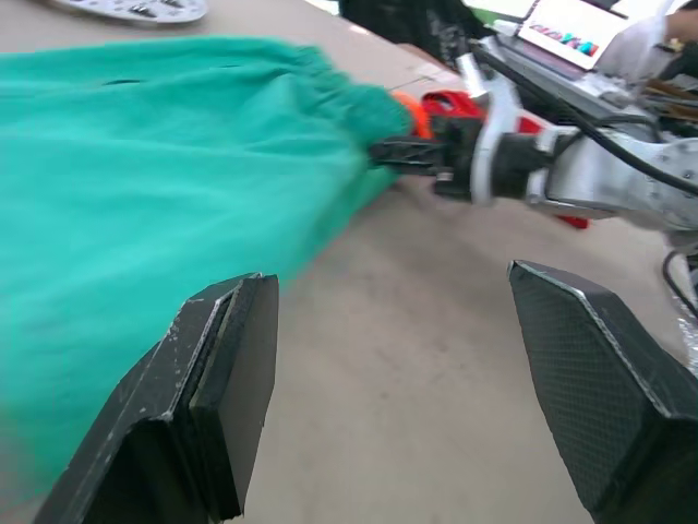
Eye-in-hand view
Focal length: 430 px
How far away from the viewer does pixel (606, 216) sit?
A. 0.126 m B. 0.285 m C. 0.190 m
B. 0.285 m
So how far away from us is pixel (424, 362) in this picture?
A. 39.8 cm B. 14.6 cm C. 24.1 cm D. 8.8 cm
C. 24.1 cm
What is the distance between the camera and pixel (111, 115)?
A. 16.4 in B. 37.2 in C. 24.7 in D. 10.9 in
D. 10.9 in
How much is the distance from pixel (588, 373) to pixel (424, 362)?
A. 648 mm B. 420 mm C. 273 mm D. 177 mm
D. 177 mm
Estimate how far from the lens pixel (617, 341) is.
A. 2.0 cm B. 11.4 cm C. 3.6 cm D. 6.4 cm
D. 6.4 cm
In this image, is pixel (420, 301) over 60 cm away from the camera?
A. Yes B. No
B. No
